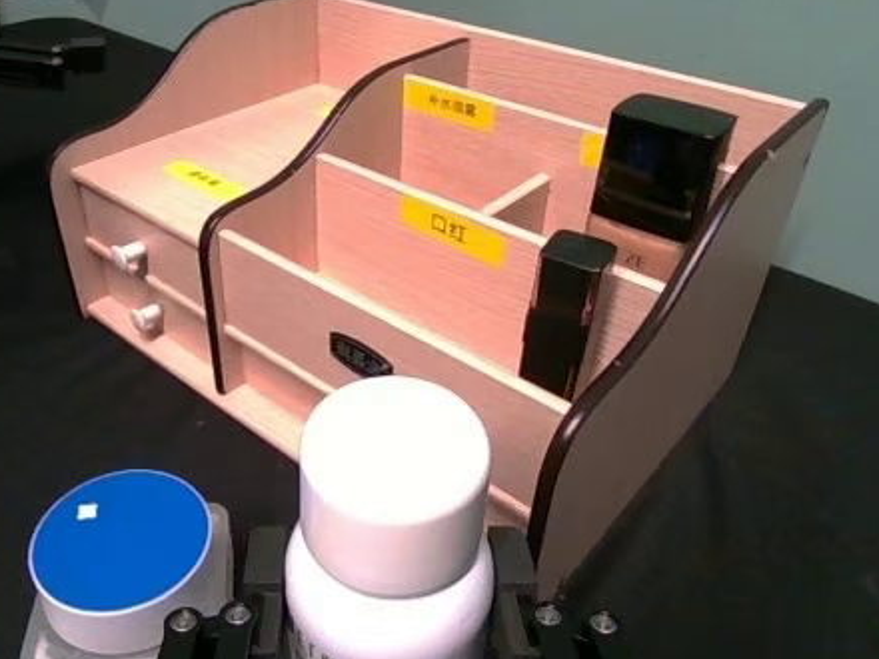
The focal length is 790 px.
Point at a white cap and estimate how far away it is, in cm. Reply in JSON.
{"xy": [392, 454], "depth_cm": 13.3}
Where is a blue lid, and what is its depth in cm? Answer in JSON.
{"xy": [122, 540], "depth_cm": 23.3}
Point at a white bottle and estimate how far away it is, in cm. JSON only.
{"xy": [388, 564], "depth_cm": 12.9}
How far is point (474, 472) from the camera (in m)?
0.131
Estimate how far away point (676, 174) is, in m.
0.265
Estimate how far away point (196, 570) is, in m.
0.225
